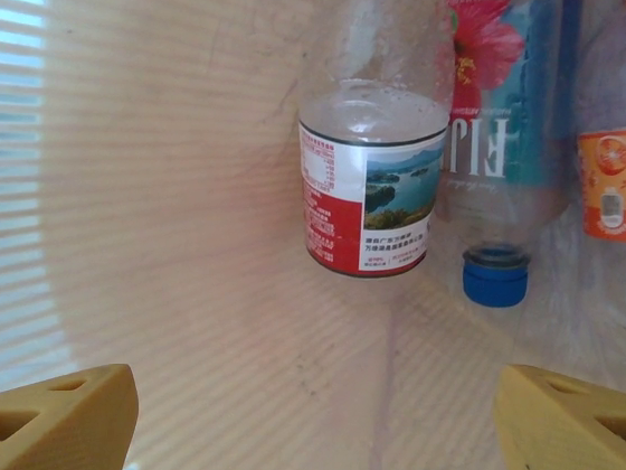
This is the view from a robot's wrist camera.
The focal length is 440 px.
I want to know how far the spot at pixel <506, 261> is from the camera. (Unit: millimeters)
About 204 mm.
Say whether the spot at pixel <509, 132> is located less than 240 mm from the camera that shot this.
Yes
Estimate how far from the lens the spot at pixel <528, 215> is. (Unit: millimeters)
Around 190 mm.
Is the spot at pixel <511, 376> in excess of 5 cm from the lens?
Yes
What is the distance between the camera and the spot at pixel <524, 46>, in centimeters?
Depth: 16.7 cm.
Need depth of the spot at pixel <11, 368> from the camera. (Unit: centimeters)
12.5 cm from the camera.
